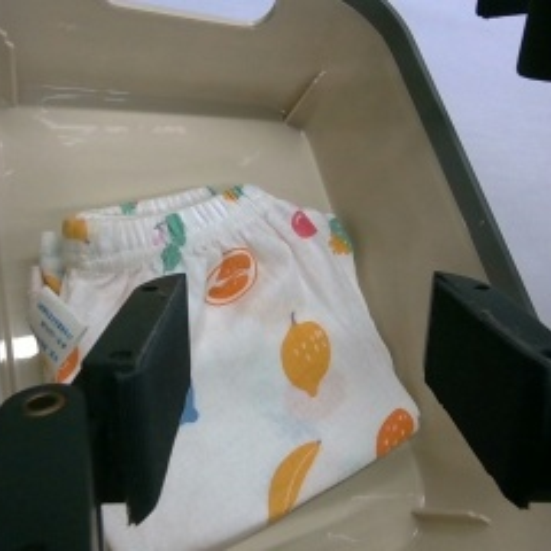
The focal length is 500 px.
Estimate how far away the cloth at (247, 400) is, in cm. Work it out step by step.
True size ≈ 14.0 cm
Edges: (211, 198), (269, 521)
Size in the image = sqrt((269 - 211)^2 + (521 - 198)^2) = 328 px
Distance = focal length * true size / size in the image = 500 * 14.0 / 328 = 21.3 cm
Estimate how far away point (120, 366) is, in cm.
7.3
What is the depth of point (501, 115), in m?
0.423
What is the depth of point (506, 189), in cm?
38.5
